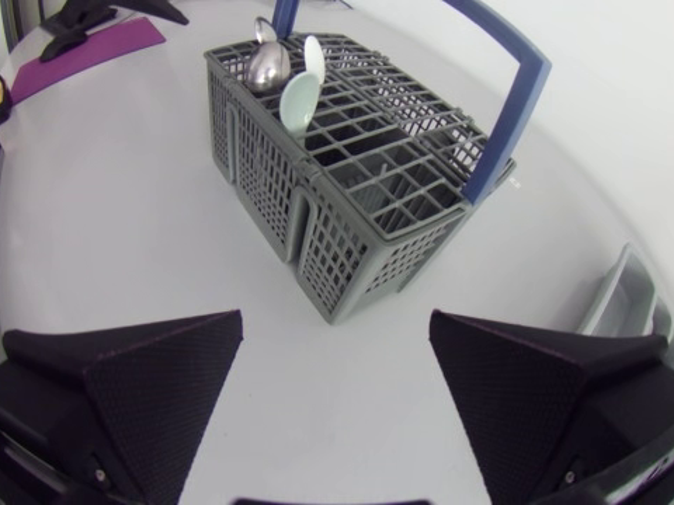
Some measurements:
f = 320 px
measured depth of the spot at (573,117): 475 millimeters
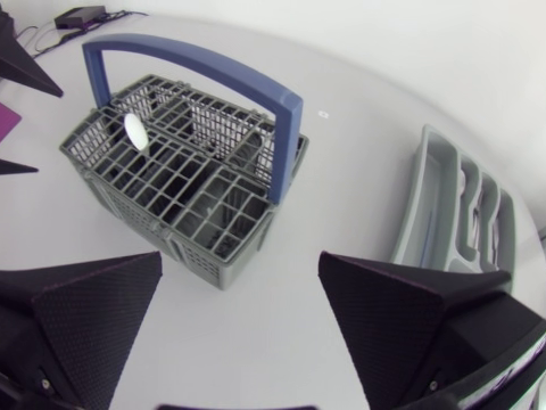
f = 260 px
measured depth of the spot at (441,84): 526 millimeters
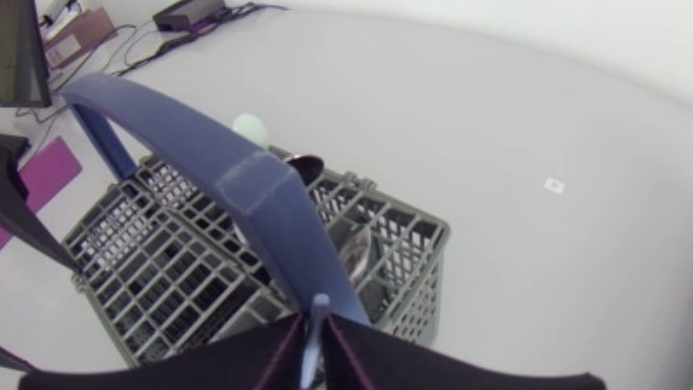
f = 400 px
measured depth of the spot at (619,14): 395 millimeters
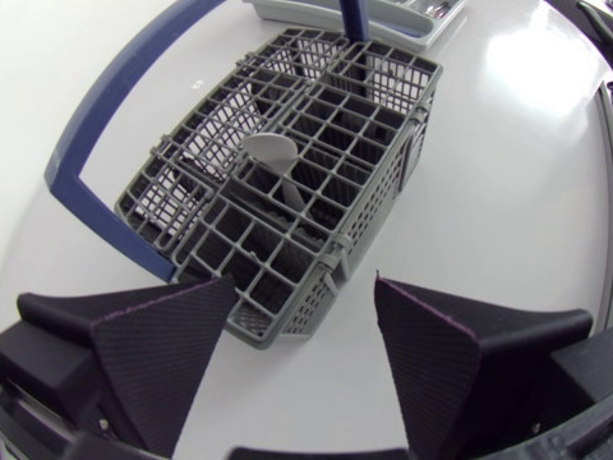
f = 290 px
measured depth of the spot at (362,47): 192 millimeters
